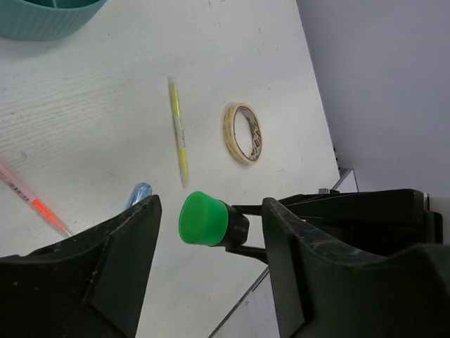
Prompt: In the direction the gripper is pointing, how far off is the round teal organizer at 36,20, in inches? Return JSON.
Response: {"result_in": 5.8}

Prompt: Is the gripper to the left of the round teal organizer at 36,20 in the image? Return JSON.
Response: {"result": false}

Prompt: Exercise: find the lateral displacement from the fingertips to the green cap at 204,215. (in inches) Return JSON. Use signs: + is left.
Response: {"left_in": 0.1}

